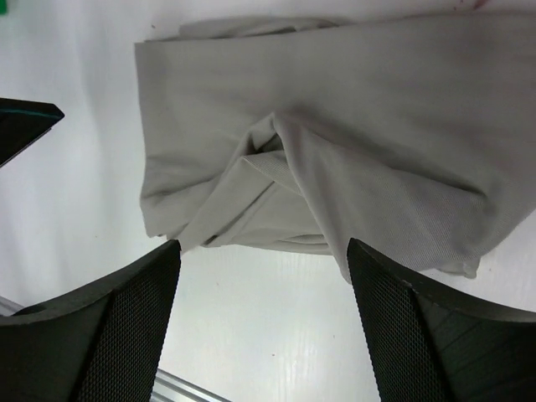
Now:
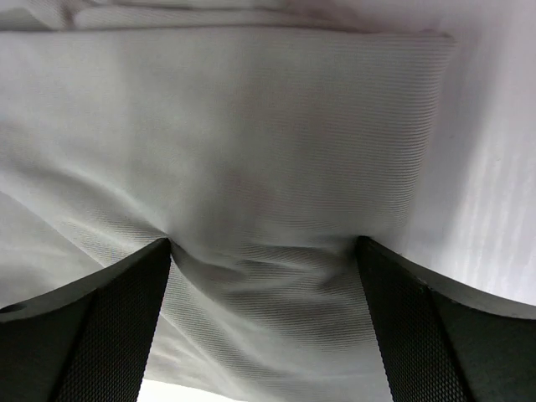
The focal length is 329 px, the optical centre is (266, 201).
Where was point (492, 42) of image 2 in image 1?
out of view
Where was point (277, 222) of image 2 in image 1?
[451, 160]
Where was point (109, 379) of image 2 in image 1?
on the gripper
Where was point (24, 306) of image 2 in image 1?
on the gripper
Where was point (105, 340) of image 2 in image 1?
on the gripper
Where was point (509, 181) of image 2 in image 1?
out of view
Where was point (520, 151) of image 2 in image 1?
out of view
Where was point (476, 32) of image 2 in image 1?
out of view
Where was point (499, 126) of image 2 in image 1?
out of view
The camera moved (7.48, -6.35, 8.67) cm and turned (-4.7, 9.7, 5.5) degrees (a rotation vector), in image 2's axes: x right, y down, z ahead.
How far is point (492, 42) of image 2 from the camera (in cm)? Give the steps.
In image 1: out of view, so can't triangulate
Depth by eye ~ 11.9 cm
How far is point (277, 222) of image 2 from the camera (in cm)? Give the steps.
In image 1: (451, 160)
Lens distortion: small
With the camera's turn undone = (451, 160) rotated by (4.7, -9.7, -5.5) degrees = (380, 122)
Parallax in x = 380 - 277 = 103 px
Pixels from centre = 380 - 266 = 114 px
Depth = (focal length * move right - pixels from centre * move ahead) / parallax = (329 * 7.48 - 114 * 8.67) / 103 = (2460.92 - 988.38) / 103 = 1472.54 / 103 = 14.3 cm
